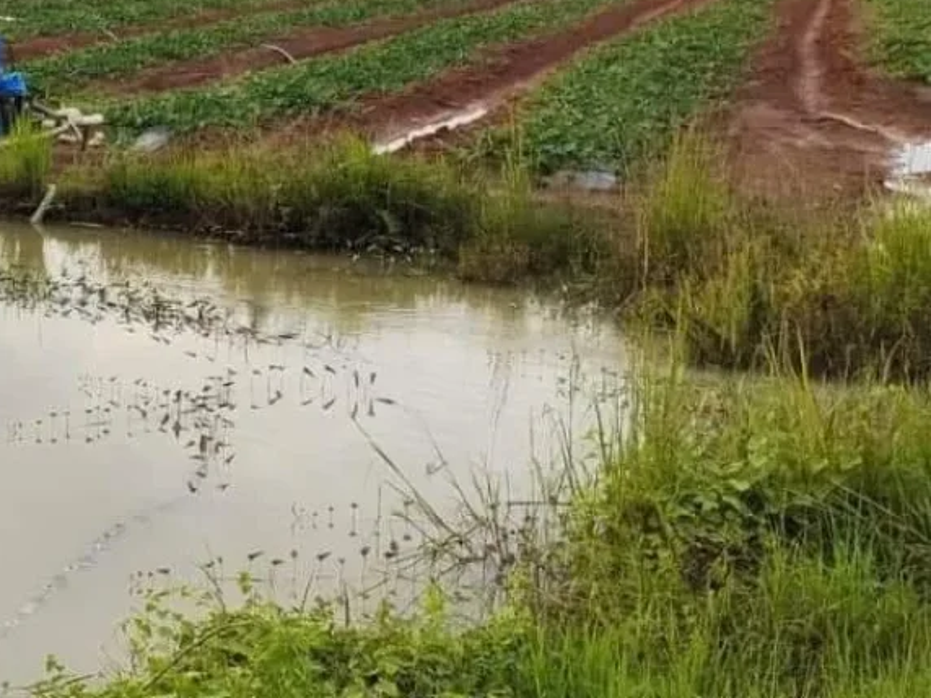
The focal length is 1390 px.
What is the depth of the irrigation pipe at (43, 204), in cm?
1034.4
